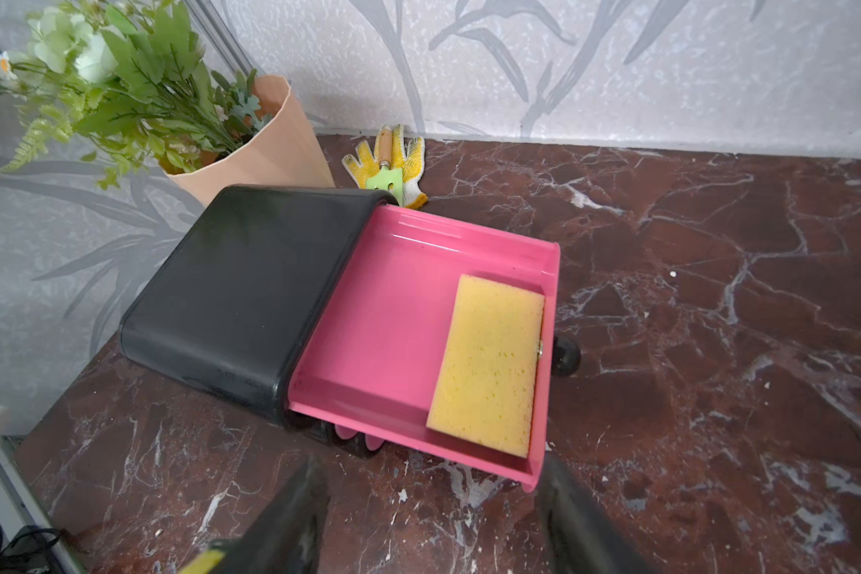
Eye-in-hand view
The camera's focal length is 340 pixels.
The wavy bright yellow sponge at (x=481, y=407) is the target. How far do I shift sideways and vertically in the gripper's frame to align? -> right: 3.5 cm / down: 9.3 cm
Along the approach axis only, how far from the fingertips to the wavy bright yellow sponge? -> around 11.1 cm
